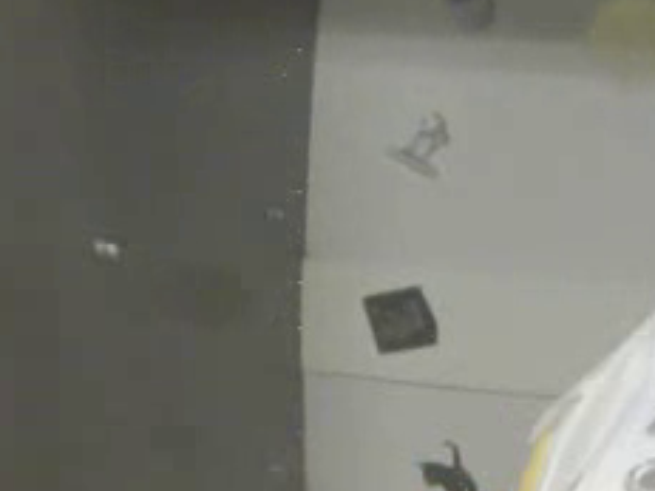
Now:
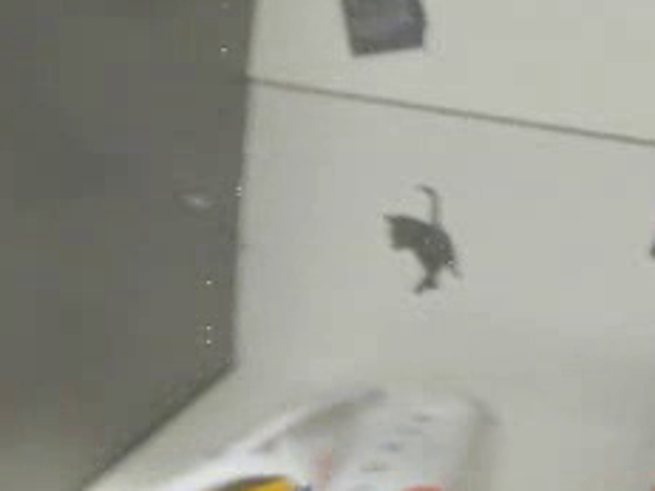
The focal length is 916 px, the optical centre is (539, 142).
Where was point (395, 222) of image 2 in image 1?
[426, 468]
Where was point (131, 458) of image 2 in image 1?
out of view
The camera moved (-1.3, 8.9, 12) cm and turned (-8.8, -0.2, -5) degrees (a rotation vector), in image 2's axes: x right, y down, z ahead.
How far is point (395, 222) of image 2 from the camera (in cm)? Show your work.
Match in image 1: (426, 468)
Lens distortion: too large to triangulate
Depth ~ 39.3 cm
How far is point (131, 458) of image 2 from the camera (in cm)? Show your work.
Match in image 1: out of view, so can't triangulate
Depth ~ 31.9 cm
